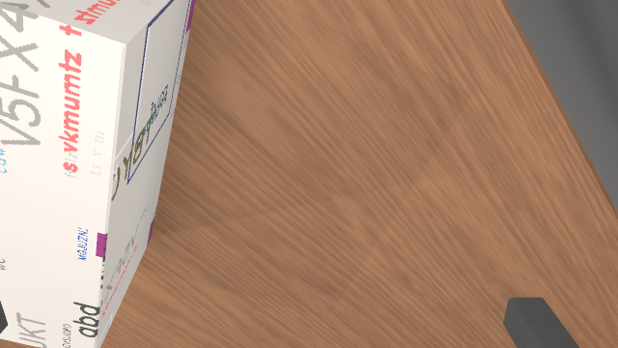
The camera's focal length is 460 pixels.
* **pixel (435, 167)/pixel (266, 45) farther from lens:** pixel (435, 167)
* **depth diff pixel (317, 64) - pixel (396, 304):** -10.2 cm
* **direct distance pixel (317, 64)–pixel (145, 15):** 8.7 cm
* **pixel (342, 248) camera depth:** 27.6 cm
